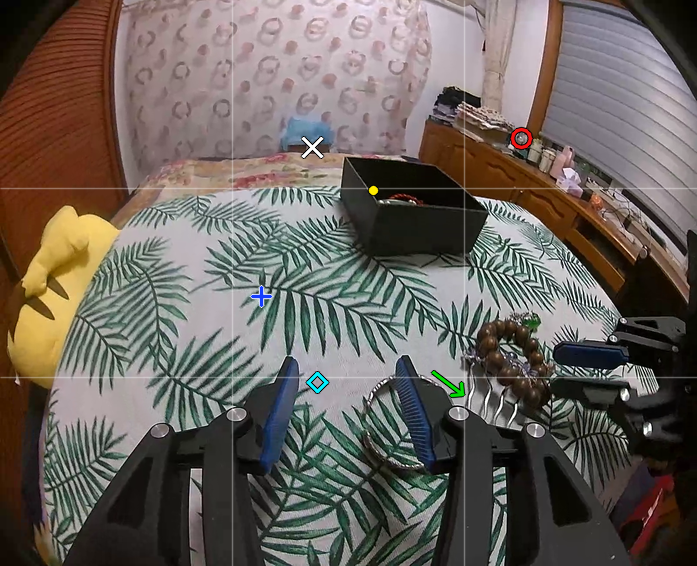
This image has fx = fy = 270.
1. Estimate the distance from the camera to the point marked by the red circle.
It's 136.1 centimeters away.
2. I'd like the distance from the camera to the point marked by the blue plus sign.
Somewhere near 20.3 centimeters.
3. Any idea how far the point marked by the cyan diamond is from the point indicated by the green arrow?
roughly 9.9 centimeters
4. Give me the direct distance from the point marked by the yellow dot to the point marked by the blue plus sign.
I'd say 21.2 centimeters.
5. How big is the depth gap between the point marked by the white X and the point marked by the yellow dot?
Looks like 137.4 centimeters.
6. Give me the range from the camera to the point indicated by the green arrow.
Roughly 16.4 centimeters.
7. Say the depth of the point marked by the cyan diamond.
Somewhere near 16.1 centimeters.
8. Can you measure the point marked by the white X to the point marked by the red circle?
About 152.2 centimeters, straight-line.
